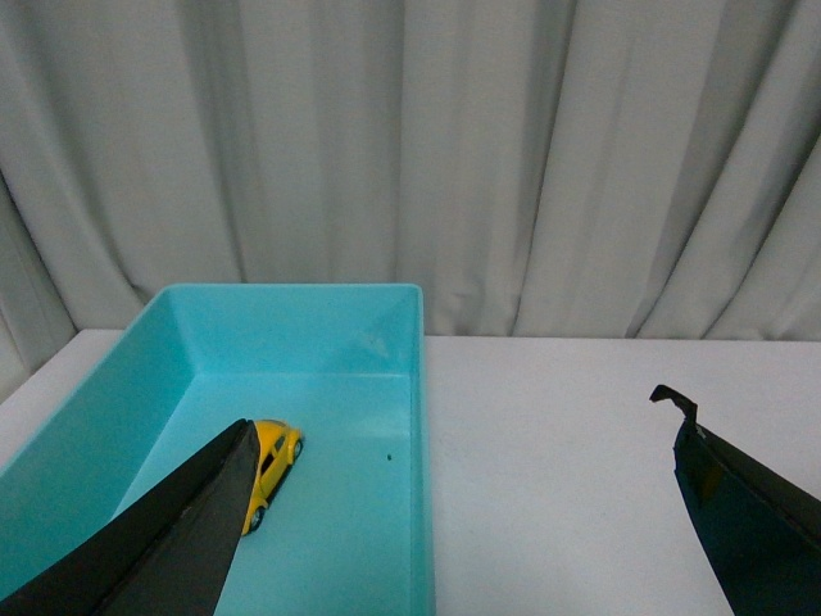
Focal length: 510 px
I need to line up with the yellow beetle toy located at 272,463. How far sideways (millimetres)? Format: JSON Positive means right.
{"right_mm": -106}

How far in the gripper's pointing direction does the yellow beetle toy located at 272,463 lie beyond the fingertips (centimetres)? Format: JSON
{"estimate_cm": 18.4}

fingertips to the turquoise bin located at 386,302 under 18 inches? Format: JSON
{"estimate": true}

